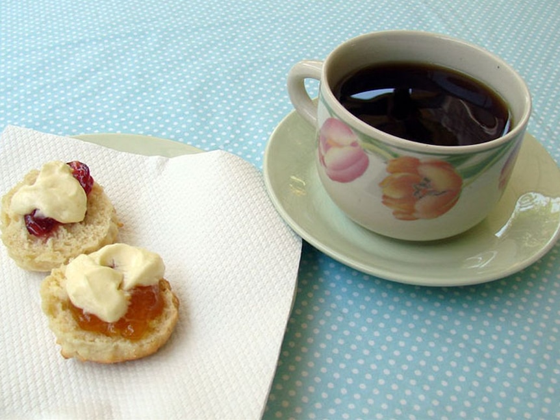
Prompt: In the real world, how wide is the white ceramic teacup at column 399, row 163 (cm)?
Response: 10.5cm.

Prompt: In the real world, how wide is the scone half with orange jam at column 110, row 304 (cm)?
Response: 5.4cm.

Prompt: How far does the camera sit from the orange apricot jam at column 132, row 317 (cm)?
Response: 37.3cm.

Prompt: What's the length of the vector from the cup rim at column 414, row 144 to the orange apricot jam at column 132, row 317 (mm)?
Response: 133mm.

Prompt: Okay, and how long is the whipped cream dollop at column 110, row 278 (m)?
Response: 0.040m.

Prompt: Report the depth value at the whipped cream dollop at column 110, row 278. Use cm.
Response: 37.1cm.

